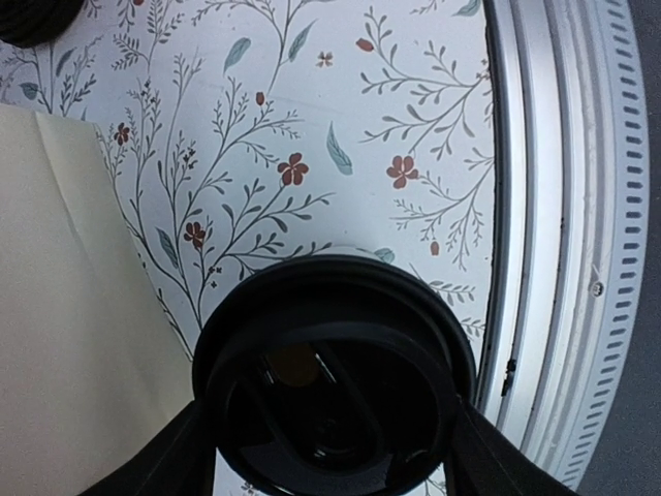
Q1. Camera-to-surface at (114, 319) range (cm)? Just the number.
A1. 16.6

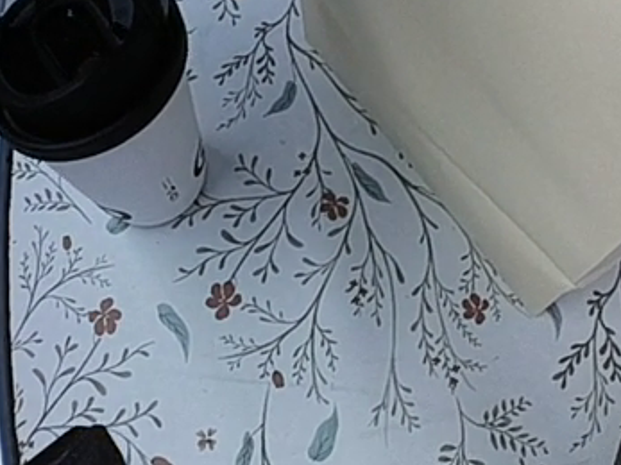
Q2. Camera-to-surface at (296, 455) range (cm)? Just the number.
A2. 27.0

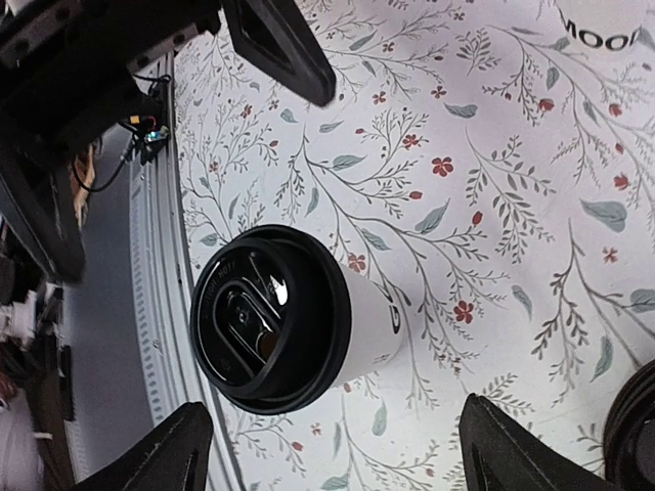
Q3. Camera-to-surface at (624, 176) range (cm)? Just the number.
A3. 16.6

